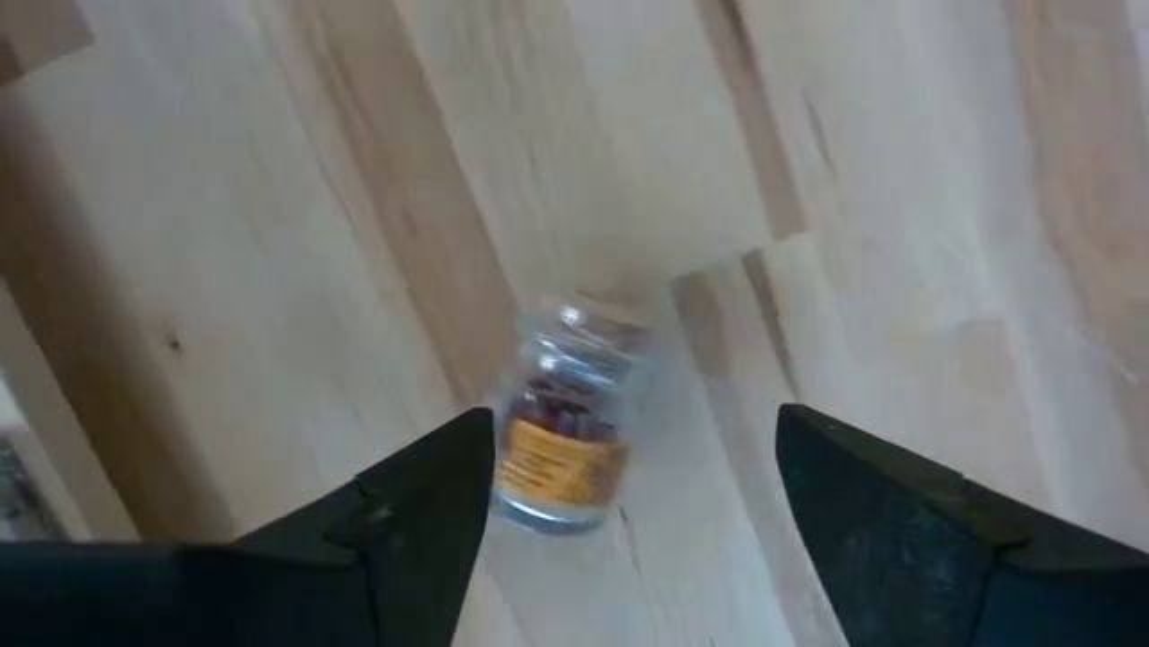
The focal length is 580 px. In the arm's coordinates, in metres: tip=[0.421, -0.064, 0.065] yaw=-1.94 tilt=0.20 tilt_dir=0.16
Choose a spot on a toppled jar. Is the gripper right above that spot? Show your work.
Toppled jar: pixel (566, 417)
Going straight down, the gripper lands at: (635, 367)
Error right in the picture ~ -0.017 m
Error up in the picture ~ -0.011 m
Picture right, in the arm's axes = (cos(yaw), sin(yaw)) = (cos(-1.94), sin(-1.94)) = (-0.361, -0.933)
Picture up, in the arm's axes = (-sin(yaw), cos(yaw)) = (0.933, -0.361)
Move = error right * picture right + error up * picture up = -0.017 * (-0.361, -0.933) + (-0.011) * (0.933, -0.361) = (-0.004, 0.020) m
New position = tip + move = (0.421, -0.064) + (-0.004, 0.020) = (0.417, -0.044) m
Distance to move = sqrt((-0.004)**2 + 0.020**2) = 0.02040 m
Lined up (within 0.02 m)? 0.02040 >= 0.02, so no
